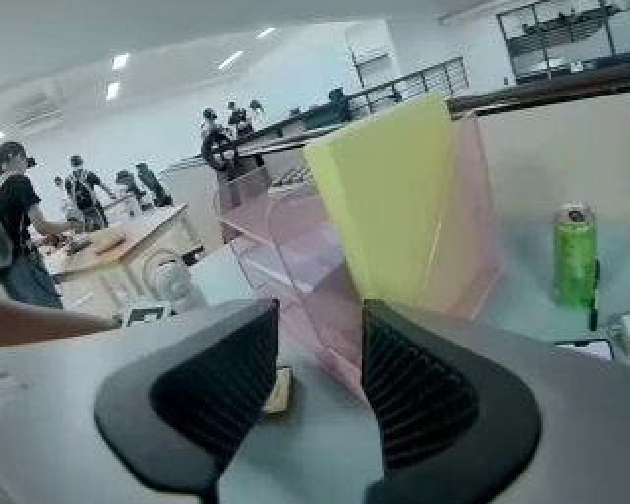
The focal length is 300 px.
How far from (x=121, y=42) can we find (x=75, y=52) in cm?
41.3

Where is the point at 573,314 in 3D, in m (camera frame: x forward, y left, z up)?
(0.356, -0.359, -0.112)

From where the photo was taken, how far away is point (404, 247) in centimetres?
35.1

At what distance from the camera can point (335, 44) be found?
4.538m

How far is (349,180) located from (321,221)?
0.081 metres

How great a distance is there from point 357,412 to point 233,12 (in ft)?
11.211

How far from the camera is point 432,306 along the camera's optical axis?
1.251ft

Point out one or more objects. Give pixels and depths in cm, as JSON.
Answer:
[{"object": "green can", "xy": [575, 252], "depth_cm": 30.9}]

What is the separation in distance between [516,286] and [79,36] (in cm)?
317.0

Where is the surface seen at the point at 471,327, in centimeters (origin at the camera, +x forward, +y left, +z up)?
(8.9, -4.8, -2.5)

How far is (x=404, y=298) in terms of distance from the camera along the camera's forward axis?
0.371 m

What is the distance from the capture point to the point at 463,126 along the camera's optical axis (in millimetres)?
369

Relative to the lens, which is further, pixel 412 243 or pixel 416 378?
pixel 412 243

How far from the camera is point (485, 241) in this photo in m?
0.448

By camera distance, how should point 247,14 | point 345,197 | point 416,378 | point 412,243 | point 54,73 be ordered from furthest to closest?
point 247,14, point 54,73, point 412,243, point 345,197, point 416,378

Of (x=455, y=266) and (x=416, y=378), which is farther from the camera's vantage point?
(x=455, y=266)

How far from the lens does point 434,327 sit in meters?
0.092

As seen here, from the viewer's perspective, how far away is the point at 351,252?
341 millimetres
